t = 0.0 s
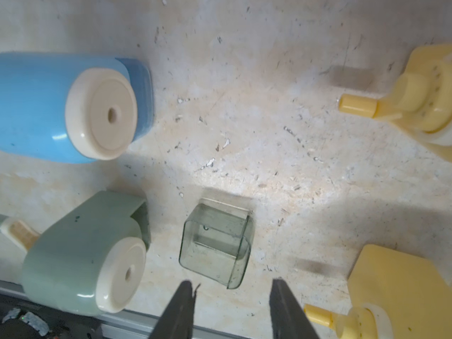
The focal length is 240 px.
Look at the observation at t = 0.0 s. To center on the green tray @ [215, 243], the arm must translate left.
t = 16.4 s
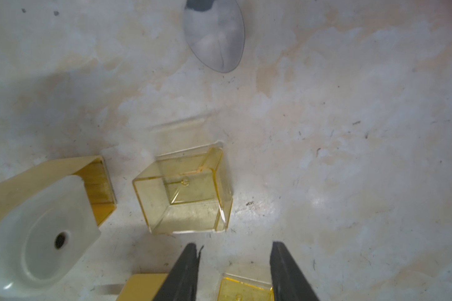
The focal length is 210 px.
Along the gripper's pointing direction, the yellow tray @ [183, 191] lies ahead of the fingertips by 0.069 meters.
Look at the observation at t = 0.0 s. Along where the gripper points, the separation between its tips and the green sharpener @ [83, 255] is 0.048 meters.
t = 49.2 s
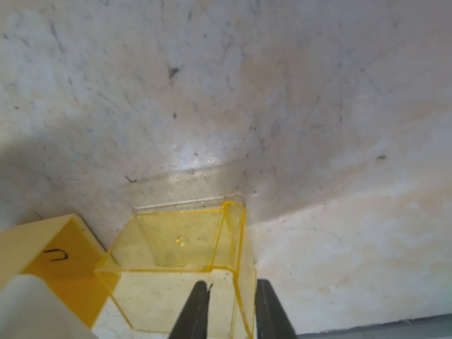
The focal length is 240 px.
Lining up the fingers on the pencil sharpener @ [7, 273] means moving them 0.090 meters left and 0.003 meters up.
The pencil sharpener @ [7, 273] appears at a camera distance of 0.094 meters.
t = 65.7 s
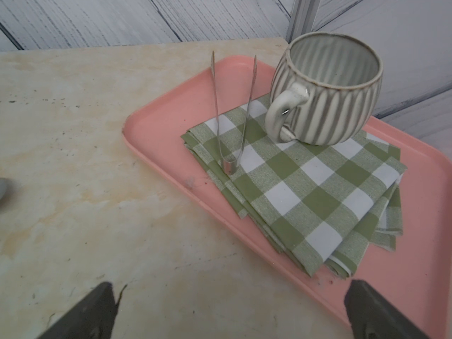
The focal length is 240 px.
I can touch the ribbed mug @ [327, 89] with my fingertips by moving 0.075 meters right, 0.038 meters up and 0.133 meters forward.
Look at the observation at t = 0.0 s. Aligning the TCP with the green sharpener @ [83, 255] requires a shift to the left.
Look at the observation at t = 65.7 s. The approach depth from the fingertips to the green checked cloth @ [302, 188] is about 0.105 meters.
